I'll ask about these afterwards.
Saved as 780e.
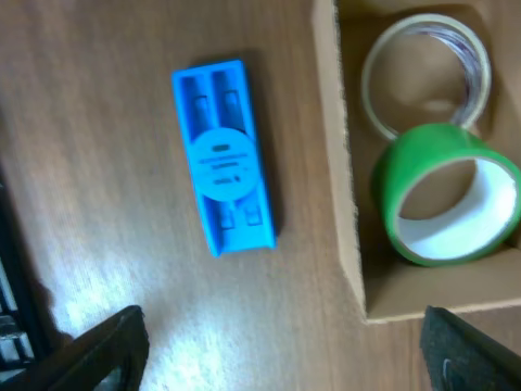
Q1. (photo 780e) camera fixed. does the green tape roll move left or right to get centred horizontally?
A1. left

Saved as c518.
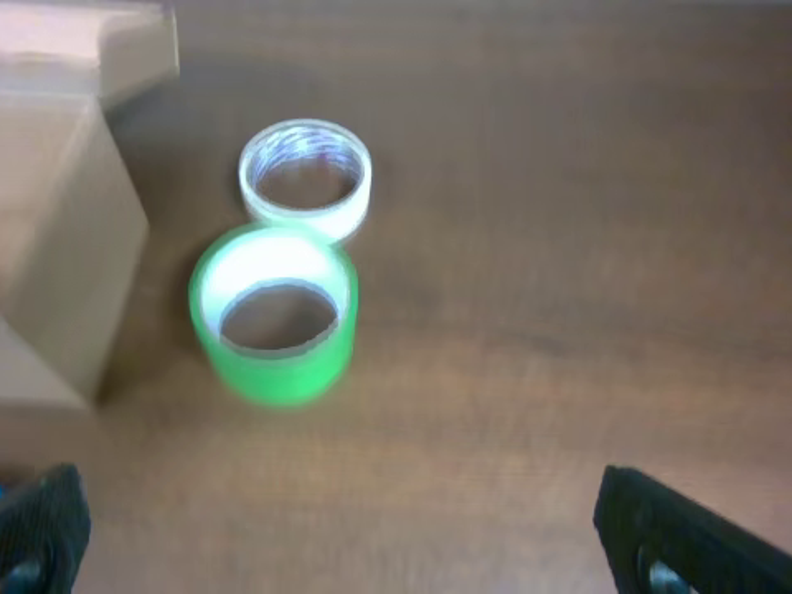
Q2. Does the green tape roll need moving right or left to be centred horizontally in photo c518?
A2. right

